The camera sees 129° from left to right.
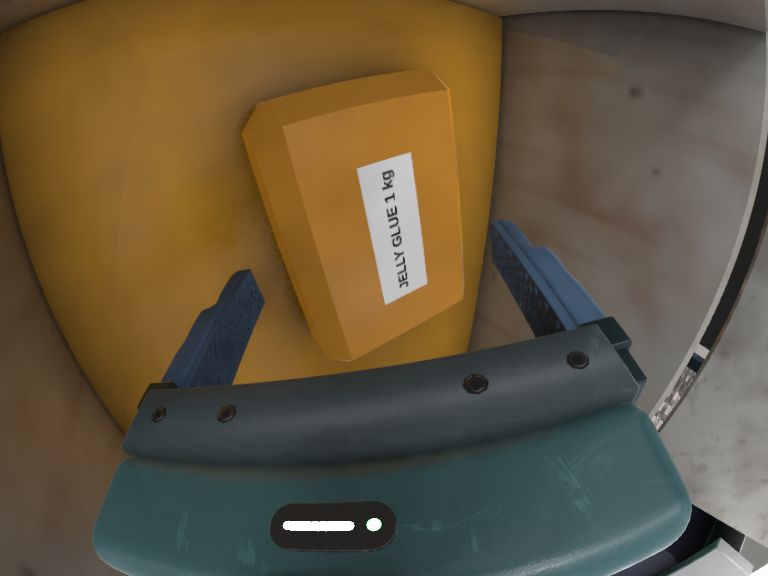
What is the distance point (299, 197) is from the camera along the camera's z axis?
5.56 inches

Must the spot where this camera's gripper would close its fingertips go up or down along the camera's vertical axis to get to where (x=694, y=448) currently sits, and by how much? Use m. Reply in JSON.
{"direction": "down", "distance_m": 0.127}

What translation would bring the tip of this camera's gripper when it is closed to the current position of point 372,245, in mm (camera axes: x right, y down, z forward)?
(0, -10, 20)

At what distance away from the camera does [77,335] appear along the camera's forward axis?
0.146m

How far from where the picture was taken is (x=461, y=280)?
0.220m

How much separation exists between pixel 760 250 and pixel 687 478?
7.06 inches

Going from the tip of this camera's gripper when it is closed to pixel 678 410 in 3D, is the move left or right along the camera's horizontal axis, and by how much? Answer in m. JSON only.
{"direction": "right", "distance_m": 0.211}

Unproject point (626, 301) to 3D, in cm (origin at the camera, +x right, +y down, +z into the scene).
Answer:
(16.1, 0.9, 18.7)

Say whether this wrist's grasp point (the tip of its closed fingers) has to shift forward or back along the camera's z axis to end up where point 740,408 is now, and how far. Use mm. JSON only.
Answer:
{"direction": "back", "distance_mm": 29}

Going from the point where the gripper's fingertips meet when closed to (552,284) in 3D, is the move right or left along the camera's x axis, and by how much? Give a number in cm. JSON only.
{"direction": "right", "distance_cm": 5.8}

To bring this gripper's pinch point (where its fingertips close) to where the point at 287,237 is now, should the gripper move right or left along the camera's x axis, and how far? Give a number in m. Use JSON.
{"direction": "left", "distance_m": 0.040}

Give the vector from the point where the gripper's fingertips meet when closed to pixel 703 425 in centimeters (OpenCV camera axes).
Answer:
(22.7, 10.6, -0.5)

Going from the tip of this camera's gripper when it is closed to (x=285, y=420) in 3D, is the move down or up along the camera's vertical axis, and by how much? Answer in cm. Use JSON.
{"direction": "down", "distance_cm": 3.6}

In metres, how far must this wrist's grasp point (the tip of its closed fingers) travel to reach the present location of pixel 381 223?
0.027

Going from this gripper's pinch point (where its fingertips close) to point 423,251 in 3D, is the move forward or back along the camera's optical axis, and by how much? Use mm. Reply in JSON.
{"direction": "forward", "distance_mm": 39}

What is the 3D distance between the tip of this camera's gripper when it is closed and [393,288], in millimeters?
43

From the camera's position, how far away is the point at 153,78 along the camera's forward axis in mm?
118

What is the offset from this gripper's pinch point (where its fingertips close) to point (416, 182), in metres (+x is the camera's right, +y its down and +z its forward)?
(0.023, -0.043, 0.016)

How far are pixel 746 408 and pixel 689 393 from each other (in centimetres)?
4.7
